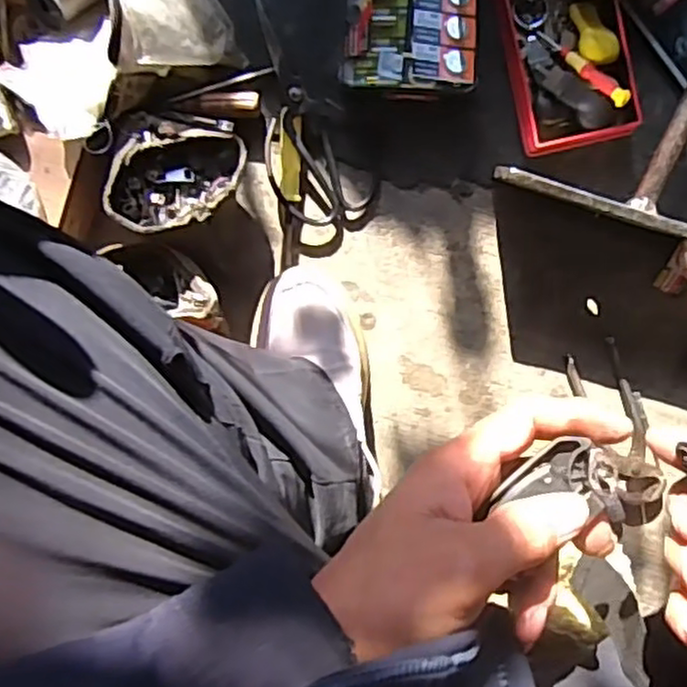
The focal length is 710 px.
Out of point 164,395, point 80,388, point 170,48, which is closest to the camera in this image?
point 80,388

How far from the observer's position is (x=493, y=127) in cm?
59.7

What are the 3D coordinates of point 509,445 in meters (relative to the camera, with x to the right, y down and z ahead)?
(0.070, 0.042, 0.288)

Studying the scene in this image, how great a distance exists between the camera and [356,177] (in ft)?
2.01

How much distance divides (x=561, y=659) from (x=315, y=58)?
0.49 m

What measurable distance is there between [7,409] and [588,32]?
20.40 inches

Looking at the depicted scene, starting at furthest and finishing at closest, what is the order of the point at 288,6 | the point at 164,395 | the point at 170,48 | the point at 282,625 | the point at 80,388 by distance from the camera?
the point at 288,6 → the point at 170,48 → the point at 164,395 → the point at 80,388 → the point at 282,625

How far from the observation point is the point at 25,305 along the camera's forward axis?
276mm

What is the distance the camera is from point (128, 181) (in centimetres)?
55.7

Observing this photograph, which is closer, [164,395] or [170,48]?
[164,395]

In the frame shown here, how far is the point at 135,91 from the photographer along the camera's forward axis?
543mm

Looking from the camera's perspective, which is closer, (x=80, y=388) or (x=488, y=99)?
(x=80, y=388)

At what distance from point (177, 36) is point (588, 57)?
1.065 ft

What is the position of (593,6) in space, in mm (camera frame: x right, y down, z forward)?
(208, -279, 565)

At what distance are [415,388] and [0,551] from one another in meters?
0.42

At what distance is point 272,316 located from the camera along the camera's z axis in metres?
0.59

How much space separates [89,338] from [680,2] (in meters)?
0.55

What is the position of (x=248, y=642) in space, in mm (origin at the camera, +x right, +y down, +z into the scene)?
(-32, 104, 250)

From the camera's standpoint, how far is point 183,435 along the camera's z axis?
0.31 m

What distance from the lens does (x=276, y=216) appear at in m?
0.62

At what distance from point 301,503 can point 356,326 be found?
0.19m

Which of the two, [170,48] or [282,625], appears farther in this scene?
[170,48]

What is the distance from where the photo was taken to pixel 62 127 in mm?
521
